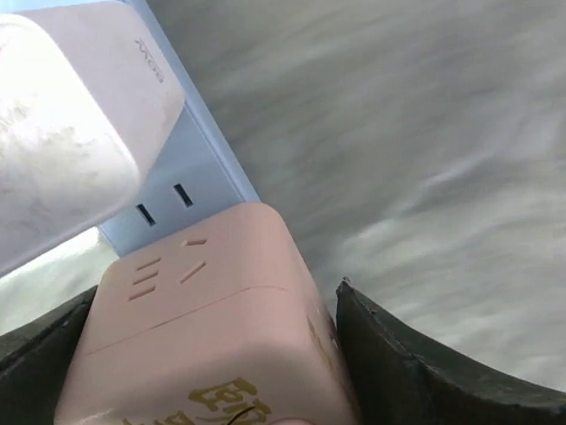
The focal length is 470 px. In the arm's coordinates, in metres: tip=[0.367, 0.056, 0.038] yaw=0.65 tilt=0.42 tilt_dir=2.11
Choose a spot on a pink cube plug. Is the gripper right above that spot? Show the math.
Pink cube plug: at (220, 362)
Where the gripper would land: (222, 297)
Offset right in the image ≈ -0.001 m
Offset up in the image ≈ 0.026 m, after correcting for the viewing angle (in raw pixels, the point is below the landing spot)
Image right, in the arm's axes = (cos(yaw), sin(yaw)) = (cos(0.65), sin(0.65)) = (0.796, 0.605)
Image up, in the arm's axes = (-sin(yaw), cos(yaw)) = (-0.605, 0.796)
Move = offset right × image right + offset up × image up = -0.001 × (0.796, 0.605) + 0.026 × (-0.605, 0.796) = (-0.017, 0.020) m
New position = tip + move = (0.367, 0.056) + (-0.017, 0.020) = (0.350, 0.076) m
Distance to move = √((-0.017)² + 0.020²) = 0.026 m
Lined up (within 0.02 m)? 0.026 ≥ 0.02, so no
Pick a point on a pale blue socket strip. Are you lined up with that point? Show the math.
Pale blue socket strip: at (203, 159)
Where the gripper would land: (222, 297)
Offset right in the image ≈ -0.005 m
Offset up in the image ≈ 0.043 m
Image right, in the arm's axes = (cos(yaw), sin(yaw)) = (cos(0.65), sin(0.65)) = (0.796, 0.605)
Image up, in the arm's axes = (-sin(yaw), cos(yaw)) = (-0.605, 0.796)
Move = offset right × image right + offset up × image up = -0.005 × (0.796, 0.605) + 0.043 × (-0.605, 0.796) = (-0.030, 0.031) m
New position = tip + move = (0.367, 0.056) + (-0.030, 0.031) = (0.337, 0.087) m
Distance to move = √((-0.030)² + 0.031²) = 0.043 m
Lined up (within 0.02 m)? 0.043 ≥ 0.02, so no
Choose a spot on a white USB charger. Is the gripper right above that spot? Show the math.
White USB charger: at (18, 148)
Where the gripper would land: (222, 297)
Offset right in the image ≈ -0.031 m
Offset up in the image ≈ 0.064 m
Image right, in the arm's axes = (cos(yaw), sin(yaw)) = (cos(0.65), sin(0.65)) = (0.796, 0.605)
Image up, in the arm's axes = (-sin(yaw), cos(yaw)) = (-0.605, 0.796)
Move = offset right × image right + offset up × image up = -0.031 × (0.796, 0.605) + 0.064 × (-0.605, 0.796) = (-0.063, 0.032) m
New position = tip + move = (0.367, 0.056) + (-0.063, 0.032) = (0.304, 0.088) m
Distance to move = √((-0.063)² + 0.032²) = 0.071 m
Lined up (within 0.02 m)? 0.071 ≥ 0.02, so no
